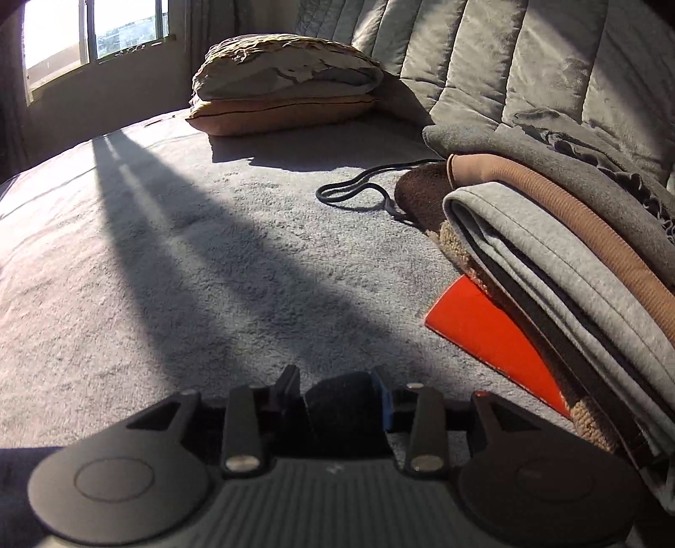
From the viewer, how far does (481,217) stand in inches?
7.16

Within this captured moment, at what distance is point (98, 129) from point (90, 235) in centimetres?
220.5

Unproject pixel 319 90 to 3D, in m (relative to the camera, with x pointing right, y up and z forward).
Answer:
(-0.035, 0.424, 0.548)

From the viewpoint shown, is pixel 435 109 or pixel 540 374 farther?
pixel 435 109

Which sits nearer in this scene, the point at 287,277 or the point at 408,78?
the point at 287,277

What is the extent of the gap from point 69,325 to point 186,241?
0.486 feet

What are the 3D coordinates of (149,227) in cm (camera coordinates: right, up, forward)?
(-22.1, 8.2, 31.9)

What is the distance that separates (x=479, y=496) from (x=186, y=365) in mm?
187

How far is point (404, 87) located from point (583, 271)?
1.970 ft

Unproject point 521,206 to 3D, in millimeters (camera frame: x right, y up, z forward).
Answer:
(116, 56, 167)

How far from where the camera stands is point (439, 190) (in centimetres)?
26.3

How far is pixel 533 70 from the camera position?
0.29 metres

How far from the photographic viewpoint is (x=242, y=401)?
8.2cm

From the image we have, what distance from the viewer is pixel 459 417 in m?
0.08

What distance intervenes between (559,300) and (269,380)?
16.6cm

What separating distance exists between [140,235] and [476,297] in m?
0.35

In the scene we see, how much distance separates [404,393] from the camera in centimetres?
9.4

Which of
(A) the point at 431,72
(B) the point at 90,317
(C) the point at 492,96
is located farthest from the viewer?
(A) the point at 431,72

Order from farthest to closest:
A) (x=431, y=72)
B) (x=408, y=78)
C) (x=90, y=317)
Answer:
(x=408, y=78)
(x=431, y=72)
(x=90, y=317)

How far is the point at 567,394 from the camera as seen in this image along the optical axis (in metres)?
0.14

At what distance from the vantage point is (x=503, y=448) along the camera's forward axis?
0.184 feet

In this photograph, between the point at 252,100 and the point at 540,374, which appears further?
the point at 252,100

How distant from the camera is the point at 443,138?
24.7cm
